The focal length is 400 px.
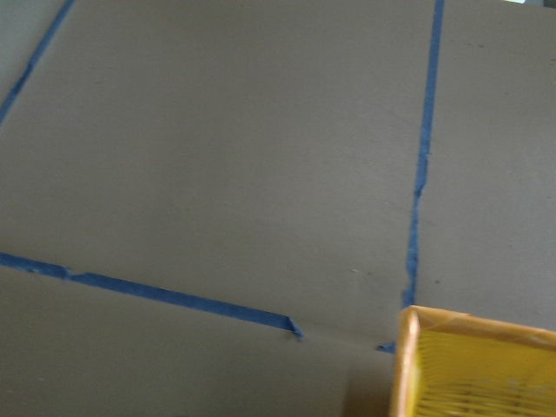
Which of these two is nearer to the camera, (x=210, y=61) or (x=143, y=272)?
(x=143, y=272)

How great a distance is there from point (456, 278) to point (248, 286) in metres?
0.17

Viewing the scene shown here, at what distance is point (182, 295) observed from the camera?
322mm

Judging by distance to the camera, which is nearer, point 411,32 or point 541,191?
point 541,191

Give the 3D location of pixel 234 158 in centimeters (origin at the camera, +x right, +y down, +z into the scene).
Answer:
(-4.1, -4.5, 37.3)

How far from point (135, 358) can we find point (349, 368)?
16.1cm

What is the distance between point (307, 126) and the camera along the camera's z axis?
15.32 inches

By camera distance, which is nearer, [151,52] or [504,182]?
[504,182]

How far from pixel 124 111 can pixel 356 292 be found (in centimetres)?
27.6

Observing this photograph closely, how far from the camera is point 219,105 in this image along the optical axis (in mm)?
397

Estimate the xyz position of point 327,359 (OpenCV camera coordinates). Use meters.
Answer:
(0.037, 0.115, 0.305)

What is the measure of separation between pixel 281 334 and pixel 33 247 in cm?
21.7

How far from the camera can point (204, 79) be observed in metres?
0.41

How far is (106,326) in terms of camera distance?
311mm

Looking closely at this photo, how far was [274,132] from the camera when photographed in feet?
1.26

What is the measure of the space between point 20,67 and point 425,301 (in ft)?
1.48

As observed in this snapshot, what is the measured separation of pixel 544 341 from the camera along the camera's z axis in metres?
0.25

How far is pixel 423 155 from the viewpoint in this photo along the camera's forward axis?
0.38 metres

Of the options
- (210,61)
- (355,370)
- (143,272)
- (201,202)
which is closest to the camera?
(355,370)

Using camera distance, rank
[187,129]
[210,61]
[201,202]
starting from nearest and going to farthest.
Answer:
[201,202]
[187,129]
[210,61]

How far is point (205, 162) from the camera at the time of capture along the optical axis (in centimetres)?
37.0

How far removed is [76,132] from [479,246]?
1.244 feet

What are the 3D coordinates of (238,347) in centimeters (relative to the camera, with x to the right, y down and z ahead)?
(-3.1, 10.7, 30.7)
